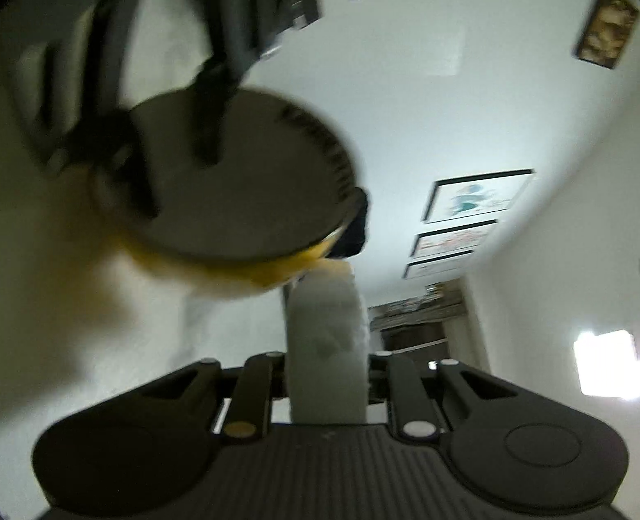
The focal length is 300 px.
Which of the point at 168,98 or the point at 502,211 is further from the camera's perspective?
the point at 502,211

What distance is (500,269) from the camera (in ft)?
10.16

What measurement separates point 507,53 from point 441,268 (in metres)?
2.69

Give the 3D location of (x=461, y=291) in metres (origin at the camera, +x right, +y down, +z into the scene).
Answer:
(2.183, 0.489, 4.372)

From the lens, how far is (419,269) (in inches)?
123.73

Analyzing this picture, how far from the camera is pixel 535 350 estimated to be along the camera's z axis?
268.6 cm

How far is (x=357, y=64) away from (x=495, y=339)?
3599mm

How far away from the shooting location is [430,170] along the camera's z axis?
1.55 m

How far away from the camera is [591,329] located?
1.83 metres

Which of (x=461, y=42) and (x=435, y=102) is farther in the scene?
(x=435, y=102)

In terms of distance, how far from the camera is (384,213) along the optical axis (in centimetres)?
195.4

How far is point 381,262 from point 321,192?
268.9cm

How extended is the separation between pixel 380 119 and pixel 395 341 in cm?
416.1

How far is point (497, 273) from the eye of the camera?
125.24 inches

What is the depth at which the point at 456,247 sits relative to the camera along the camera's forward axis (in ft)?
8.91

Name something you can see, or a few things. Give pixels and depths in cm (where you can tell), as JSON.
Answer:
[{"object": "white fluffy cloth", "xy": [326, 341]}, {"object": "tilted bowl", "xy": [240, 180], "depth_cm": 16.6}]

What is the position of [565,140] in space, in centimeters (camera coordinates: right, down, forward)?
(146.5, -73.7, 128.9)

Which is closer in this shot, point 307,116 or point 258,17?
point 258,17
